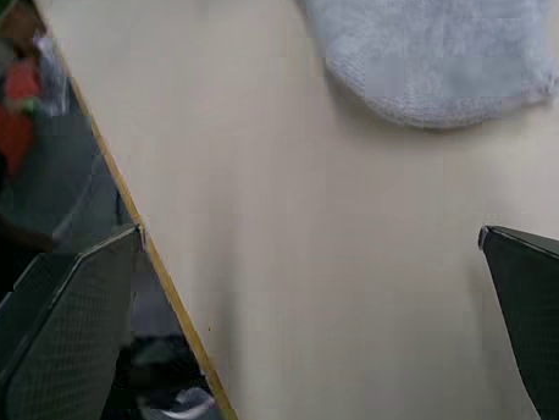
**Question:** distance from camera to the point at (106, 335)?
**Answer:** 8.3 cm

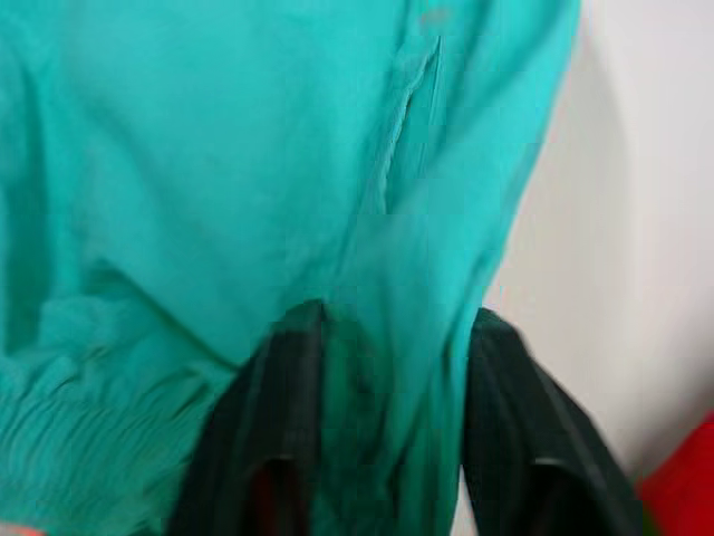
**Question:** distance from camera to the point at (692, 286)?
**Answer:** 13.9 cm

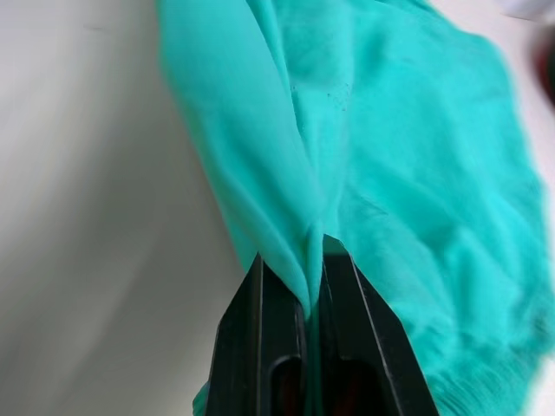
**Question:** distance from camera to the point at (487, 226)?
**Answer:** 19.3 cm

